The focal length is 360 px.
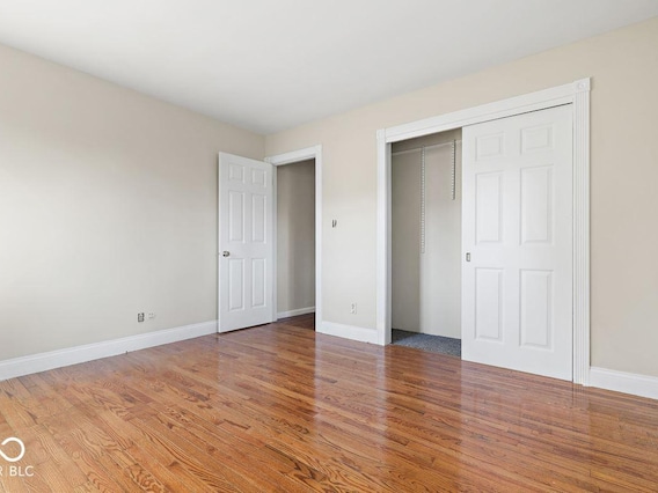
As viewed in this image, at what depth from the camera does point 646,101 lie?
2776 mm

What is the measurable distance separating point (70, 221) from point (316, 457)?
10.1 feet

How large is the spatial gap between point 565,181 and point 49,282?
4572mm

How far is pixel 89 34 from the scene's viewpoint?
9.15 ft

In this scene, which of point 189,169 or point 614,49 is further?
point 189,169

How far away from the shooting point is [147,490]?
1606mm

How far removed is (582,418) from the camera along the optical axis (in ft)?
7.87

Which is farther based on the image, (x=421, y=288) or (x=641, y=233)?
(x=421, y=288)

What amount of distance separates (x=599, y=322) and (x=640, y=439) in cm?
100

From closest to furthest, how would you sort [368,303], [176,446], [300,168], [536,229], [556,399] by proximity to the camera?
[176,446], [556,399], [536,229], [368,303], [300,168]

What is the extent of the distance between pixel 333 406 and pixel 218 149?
359 cm

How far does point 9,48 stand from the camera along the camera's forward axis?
2947 mm

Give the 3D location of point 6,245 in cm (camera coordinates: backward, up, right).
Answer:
(-291, 1, -270)

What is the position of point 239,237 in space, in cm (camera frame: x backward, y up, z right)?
(-481, 12, -121)

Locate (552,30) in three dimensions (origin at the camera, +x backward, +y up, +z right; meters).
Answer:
(-2.86, 1.66, 1.71)

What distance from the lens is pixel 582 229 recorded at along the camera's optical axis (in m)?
3.00

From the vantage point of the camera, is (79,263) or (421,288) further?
(421,288)

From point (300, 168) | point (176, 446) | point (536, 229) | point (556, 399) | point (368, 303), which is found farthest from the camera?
point (300, 168)

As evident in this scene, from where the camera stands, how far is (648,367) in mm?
2759

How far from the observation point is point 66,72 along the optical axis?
329 cm

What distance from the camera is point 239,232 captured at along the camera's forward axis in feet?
15.8

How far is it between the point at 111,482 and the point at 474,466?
1.76 metres

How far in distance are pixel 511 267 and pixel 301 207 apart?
3.44 meters
